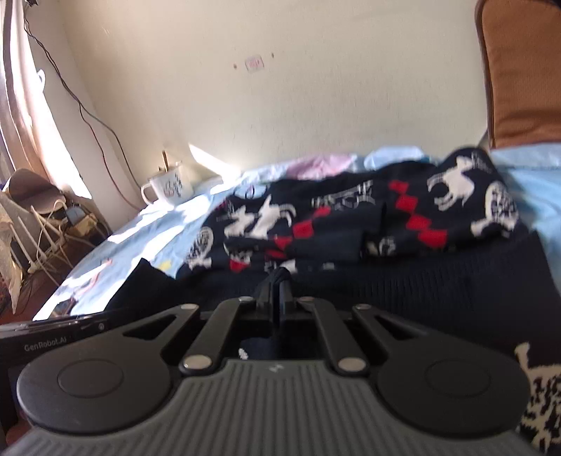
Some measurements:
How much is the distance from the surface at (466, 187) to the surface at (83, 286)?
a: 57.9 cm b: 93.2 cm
a

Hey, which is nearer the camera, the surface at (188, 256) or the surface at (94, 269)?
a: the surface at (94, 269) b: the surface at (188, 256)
b

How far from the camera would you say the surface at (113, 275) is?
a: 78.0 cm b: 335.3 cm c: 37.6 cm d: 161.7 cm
c

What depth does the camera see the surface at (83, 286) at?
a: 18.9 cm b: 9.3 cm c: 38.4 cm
c

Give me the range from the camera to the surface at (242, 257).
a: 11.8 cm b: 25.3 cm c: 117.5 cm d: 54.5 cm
b

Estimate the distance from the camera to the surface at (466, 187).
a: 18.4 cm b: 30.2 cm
a

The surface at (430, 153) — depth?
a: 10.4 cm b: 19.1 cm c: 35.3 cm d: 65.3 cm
c

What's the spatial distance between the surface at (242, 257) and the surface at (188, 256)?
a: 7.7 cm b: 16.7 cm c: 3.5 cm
a

